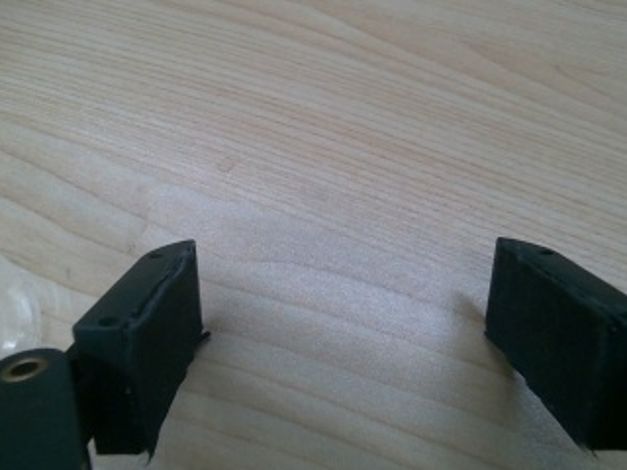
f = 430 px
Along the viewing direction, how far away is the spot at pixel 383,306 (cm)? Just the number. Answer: 10.7
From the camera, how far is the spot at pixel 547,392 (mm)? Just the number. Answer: 72
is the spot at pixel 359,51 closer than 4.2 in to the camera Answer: no
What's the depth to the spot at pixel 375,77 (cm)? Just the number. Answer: 14.9
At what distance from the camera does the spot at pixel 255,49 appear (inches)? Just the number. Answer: 6.1
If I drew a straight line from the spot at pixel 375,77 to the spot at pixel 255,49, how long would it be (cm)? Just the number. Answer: 4.5
